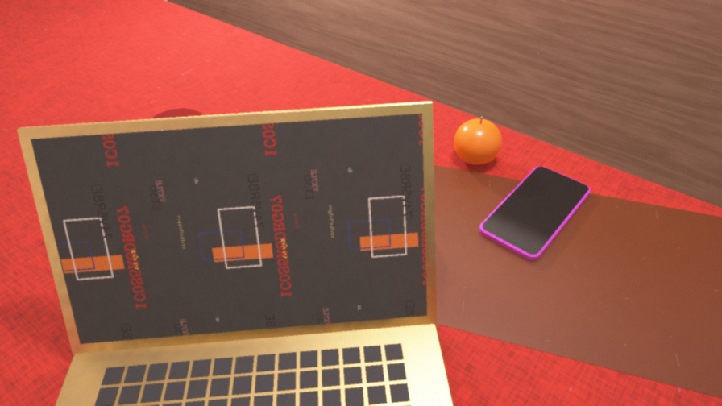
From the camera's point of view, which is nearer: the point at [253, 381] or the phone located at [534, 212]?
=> the point at [253, 381]
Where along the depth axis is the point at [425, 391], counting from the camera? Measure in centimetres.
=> 41.6 cm
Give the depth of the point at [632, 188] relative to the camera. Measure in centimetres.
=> 61.1 cm
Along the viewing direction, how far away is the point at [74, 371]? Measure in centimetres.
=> 43.7 cm
